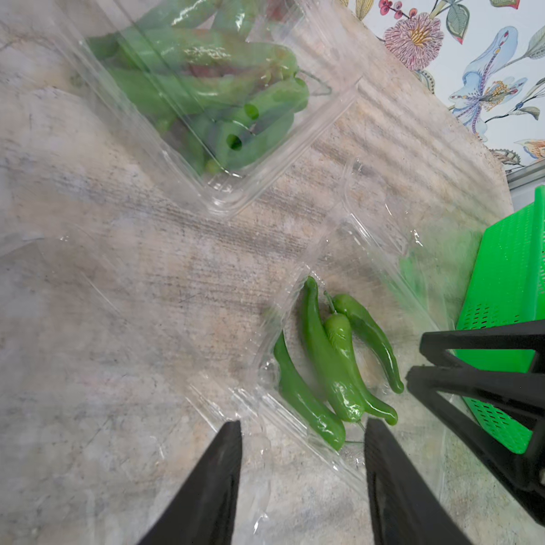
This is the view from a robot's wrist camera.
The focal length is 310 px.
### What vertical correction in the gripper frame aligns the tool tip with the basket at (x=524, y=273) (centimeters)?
It's 7.1 cm down.

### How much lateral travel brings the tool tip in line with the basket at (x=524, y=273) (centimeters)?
From here, 24.1 cm to the right.

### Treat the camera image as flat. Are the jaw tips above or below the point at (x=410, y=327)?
The jaw tips appear below the point at (x=410, y=327) in the camera image.

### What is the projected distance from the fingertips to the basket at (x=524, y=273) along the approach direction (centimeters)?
That'd be 23.3 cm.

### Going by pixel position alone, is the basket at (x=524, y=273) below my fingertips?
No.

